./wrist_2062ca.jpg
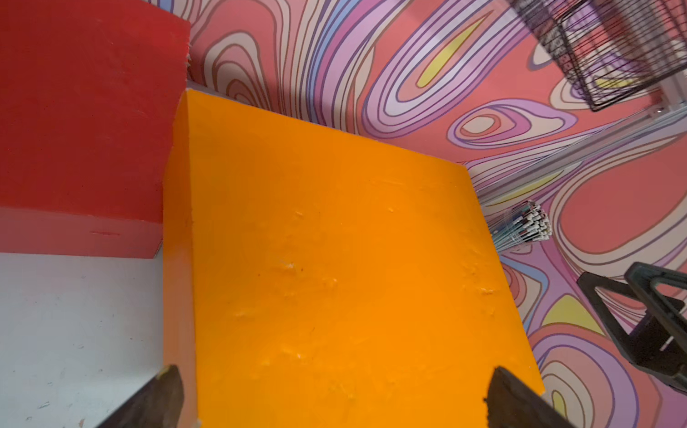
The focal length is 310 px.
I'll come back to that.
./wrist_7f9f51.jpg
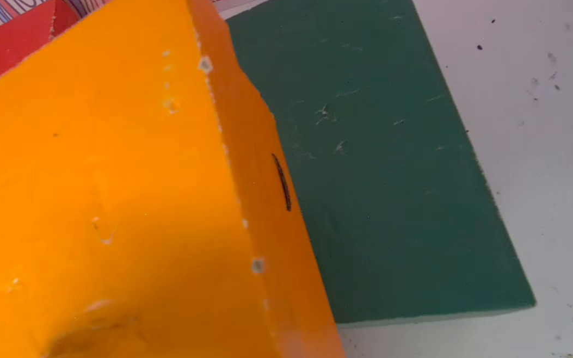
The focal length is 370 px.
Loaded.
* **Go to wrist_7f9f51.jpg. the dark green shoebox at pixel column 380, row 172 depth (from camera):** 268 mm.
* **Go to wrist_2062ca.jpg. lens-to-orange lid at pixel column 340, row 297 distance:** 207 mm.
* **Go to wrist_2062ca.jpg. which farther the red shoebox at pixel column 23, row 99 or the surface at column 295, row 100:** The surface at column 295, row 100.
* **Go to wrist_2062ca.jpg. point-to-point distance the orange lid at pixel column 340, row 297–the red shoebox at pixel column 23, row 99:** 289 mm.
